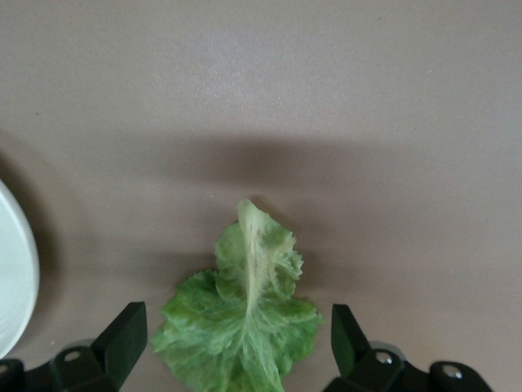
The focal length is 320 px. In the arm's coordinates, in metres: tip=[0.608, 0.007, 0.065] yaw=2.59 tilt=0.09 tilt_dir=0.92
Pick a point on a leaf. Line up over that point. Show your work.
Leaf: at (245, 319)
Where the gripper would land: (246, 272)
Offset right in the picture ≈ -0.002 m
Offset up in the picture ≈ -0.041 m
Picture right, in the arm's axes = (cos(yaw), sin(yaw)) = (cos(2.59), sin(2.59)) = (-0.852, 0.524)
Picture up, in the arm's axes = (-sin(yaw), cos(yaw)) = (-0.524, -0.852)
Move = offset right × picture right + offset up × picture up = -0.002 × (-0.852, 0.524) + (-0.041) × (-0.524, -0.852) = (0.023, 0.034) m
Target = tip + move = (0.608, 0.007) + (0.023, 0.034) = (0.631, 0.041) m
Length of the move = √(0.023² + 0.034²) = 0.041 m
Lined up already (within 0.02 m)? 0.041 ≥ 0.02, so no
